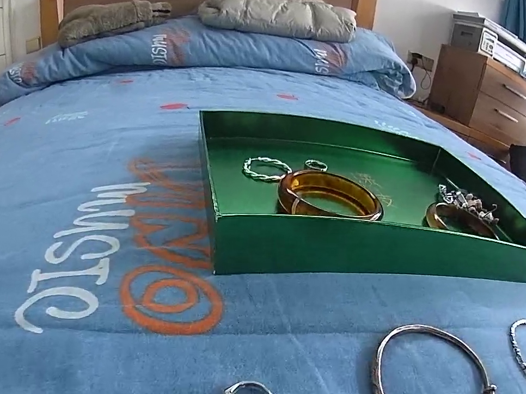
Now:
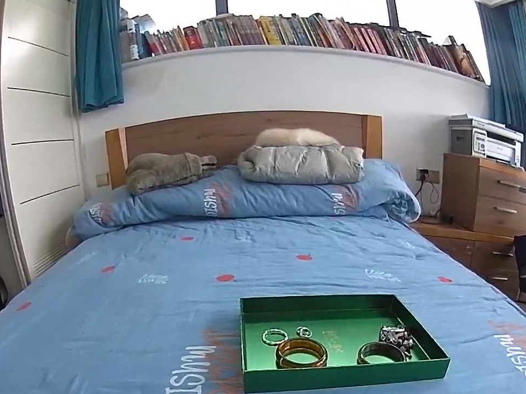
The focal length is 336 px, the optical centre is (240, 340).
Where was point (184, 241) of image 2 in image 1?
[121, 84]
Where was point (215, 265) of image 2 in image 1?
[160, 97]
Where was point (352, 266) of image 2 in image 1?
[356, 114]
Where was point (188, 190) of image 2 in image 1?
[133, 36]
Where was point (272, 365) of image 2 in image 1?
[273, 213]
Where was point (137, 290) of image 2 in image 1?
[40, 132]
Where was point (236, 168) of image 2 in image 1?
[196, 16]
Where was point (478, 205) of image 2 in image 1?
[478, 102]
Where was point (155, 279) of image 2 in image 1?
[70, 117]
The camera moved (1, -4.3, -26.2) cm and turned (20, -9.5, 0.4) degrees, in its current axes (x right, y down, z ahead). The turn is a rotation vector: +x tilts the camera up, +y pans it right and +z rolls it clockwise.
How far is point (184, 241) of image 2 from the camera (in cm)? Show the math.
Match in image 1: (121, 84)
Lens distortion: too large to triangulate
Depth ≈ 110.9 cm
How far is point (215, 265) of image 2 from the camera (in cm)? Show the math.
Match in image 1: (160, 97)
Lens distortion: too large to triangulate
Depth ≈ 86.7 cm
